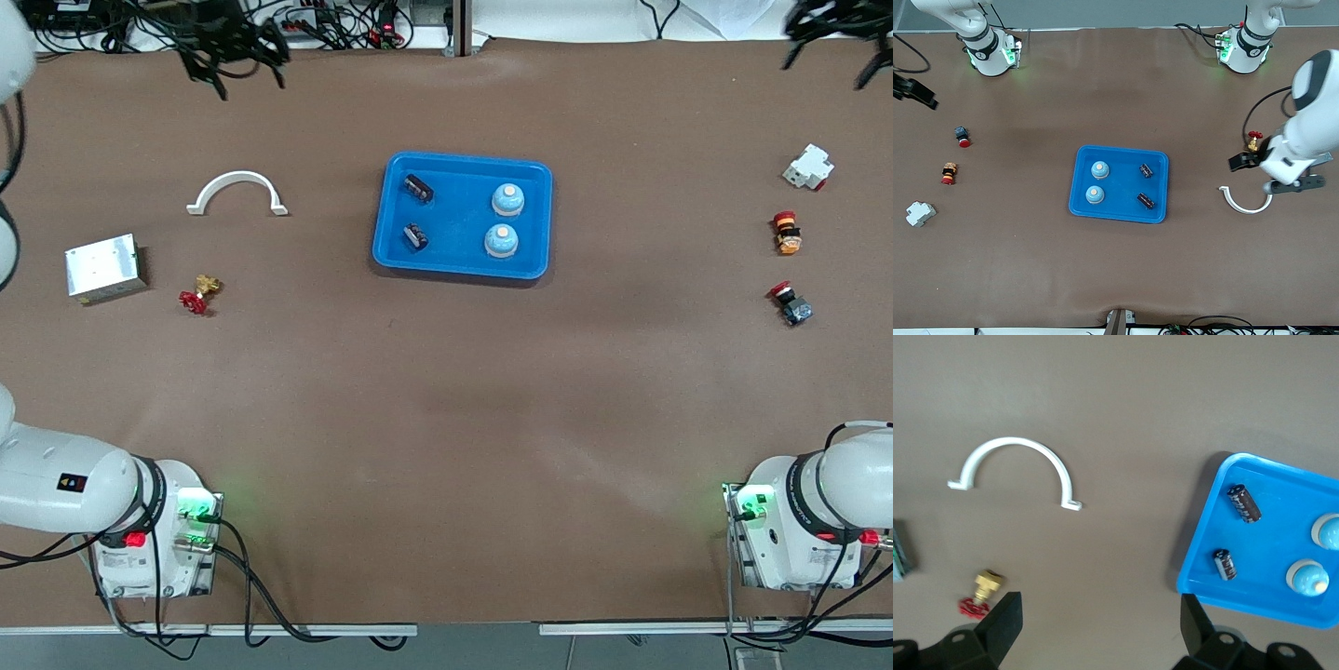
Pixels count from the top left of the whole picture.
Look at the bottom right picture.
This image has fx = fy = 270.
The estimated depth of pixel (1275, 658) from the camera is 0.092 m.
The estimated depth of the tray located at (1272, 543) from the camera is 0.482 m.
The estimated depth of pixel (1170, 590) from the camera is 0.496 m.
